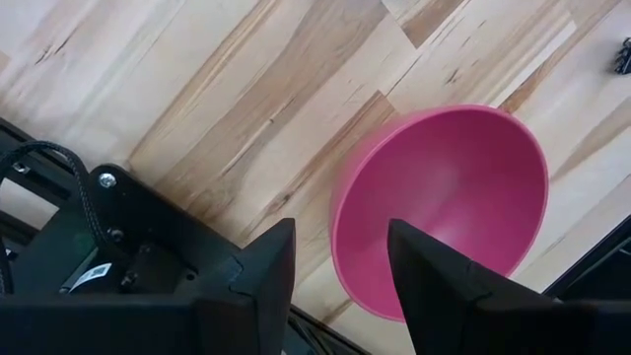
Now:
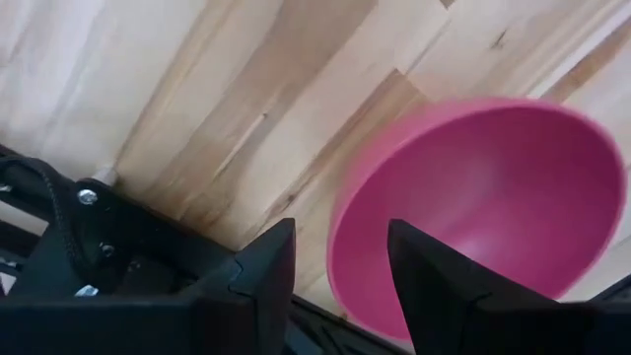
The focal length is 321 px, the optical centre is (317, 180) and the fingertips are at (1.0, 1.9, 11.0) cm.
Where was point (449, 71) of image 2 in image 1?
[418, 96]
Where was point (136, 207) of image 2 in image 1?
[151, 194]
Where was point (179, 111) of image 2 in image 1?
[198, 112]
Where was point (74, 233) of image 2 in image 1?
[93, 212]
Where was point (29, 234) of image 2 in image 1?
[27, 225]
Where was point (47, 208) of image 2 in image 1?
[59, 193]
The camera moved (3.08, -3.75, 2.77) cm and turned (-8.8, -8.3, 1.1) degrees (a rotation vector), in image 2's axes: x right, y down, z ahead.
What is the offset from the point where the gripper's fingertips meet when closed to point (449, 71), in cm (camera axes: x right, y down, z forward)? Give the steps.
Same point in image 1: (418, 96)
Lens distortion: small
Without the rotation = (418, 96) rotated by (8.8, 8.3, -1.1) degrees = (477, 31)
Shift in y = 31 - 71 = -40 px
Pixels from centre = 31 - 180 = -149 px
Depth = (focal length × move down - pixels from centre × move ahead) / shift = (321 × (-3.75) - (-149) × 2.77) / (-40) = (-1203.75 - (-412.73)) / (-40) = -791.02 / (-40) = 19.8 cm
Right of the camera = (x - centre x) × depth / focal length = (449 - 317) × 19.8 / 321 = 8.1 cm
Down from the camera = (y - centre y) × depth / focal length = (71 - 180) × 19.8 / 321 = -6.7 cm
Offset = (right, down, depth) - fingertips = (8.1, -6.7, 19.8) - (1.0, 1.9, 11.0) = (7.1, -8.6, 8.8) cm
Between the fingers? no
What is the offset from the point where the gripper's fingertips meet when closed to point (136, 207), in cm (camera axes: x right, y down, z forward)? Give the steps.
Same point in image 1: (151, 194)
Lens distortion: small
Without the rotation = (151, 194) rotated by (8.8, 8.3, -1.1) degrees = (206, 148)
Shift in x = 206 - 136 = 70 px
Pixels from centre = 206 - 317 = -111 px
Depth = (focal length × move right - pixels from centre × move ahead) / shift = (321 × 3.08 - (-111) × 2.77) / 70 = (988.68 - (-307.47)) / 70 = 1296.15 / 70 = 18.5 cm
Right of the camera = (x - centre x) × depth / focal length = (136 - 317) × 18.5 / 321 = -10.4 cm
Down from the camera = (y - centre y) × depth / focal length = (207 - 180) × 18.5 / 321 = 1.6 cm
Offset = (right, down, depth) - fingertips = (-10.4, 1.6, 18.5) - (1.0, 1.9, 11.0) = (-11.4, -0.3, 7.5) cm
Between the fingers? no
